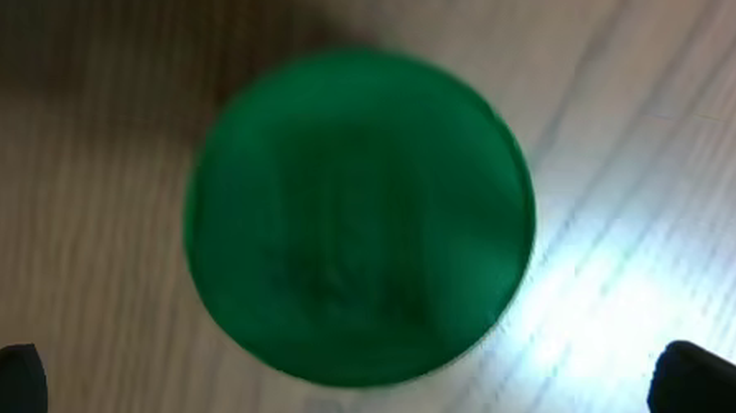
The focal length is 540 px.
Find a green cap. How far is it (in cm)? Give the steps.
Position in the image: (361, 206)
Opposite edges: (196, 165), (523, 273)
Apparent size = sqrt((523 - 196)^2 + (273 - 165)^2) = 344 px
Actual size: about 6.3 cm
Depth = focal length * actual size / apparent size = 540 * 6.3 / 344 = 9.9 cm
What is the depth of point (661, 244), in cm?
19.1
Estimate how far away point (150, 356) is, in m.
0.191
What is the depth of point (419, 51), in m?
0.171
